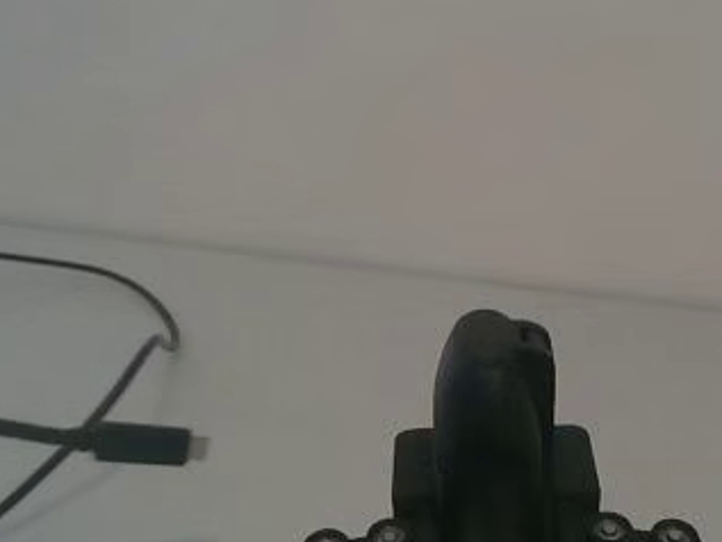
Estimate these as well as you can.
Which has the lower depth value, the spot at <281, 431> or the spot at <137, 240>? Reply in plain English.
In the depth comparison of the spot at <281, 431> and the spot at <137, 240>, the closer one is the spot at <281, 431>.
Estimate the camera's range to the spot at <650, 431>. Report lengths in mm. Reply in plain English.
The spot at <650, 431> appears at a camera distance of 392 millimetres.
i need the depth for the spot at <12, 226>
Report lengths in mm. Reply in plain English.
The range from the camera to the spot at <12, 226> is 637 millimetres.
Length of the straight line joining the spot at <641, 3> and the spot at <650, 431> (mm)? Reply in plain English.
The spot at <650, 431> lies at a distance from the spot at <641, 3> of about 204 millimetres.
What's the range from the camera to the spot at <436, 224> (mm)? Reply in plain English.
The camera sees the spot at <436, 224> at a depth of 521 millimetres.
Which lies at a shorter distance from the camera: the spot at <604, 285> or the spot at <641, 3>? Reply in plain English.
In the depth comparison of the spot at <604, 285> and the spot at <641, 3>, the closer one is the spot at <641, 3>.
